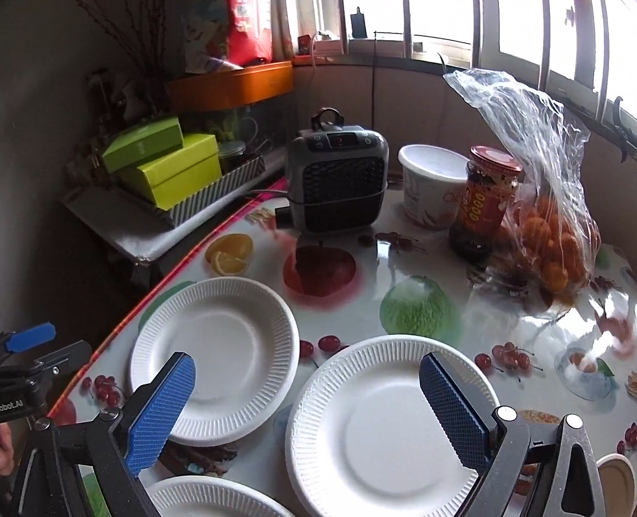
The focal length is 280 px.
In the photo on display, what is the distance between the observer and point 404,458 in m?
0.162

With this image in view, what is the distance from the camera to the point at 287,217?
0.383 m

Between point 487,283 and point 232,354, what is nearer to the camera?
point 232,354

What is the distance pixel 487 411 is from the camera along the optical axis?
0.064m

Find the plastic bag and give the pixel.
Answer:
(541, 158)

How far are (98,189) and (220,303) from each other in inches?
27.80

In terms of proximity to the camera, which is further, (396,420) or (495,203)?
(495,203)

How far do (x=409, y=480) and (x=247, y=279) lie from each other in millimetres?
239

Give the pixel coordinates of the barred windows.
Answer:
[509,19]

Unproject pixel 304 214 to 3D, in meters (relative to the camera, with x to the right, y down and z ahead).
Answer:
(-0.016, -0.051, 0.320)

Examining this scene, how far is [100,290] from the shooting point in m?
0.865

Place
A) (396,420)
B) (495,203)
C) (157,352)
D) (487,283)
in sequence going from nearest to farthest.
(396,420)
(157,352)
(495,203)
(487,283)

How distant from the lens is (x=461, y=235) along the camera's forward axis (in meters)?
0.318

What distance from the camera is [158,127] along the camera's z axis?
39.1 centimetres

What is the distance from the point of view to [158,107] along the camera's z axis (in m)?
0.611

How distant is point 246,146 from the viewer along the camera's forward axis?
542 millimetres

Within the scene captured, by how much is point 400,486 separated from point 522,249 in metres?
0.305

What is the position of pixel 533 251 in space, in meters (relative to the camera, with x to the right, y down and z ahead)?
(0.276, -0.014, 0.281)

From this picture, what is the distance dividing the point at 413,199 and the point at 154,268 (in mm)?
414
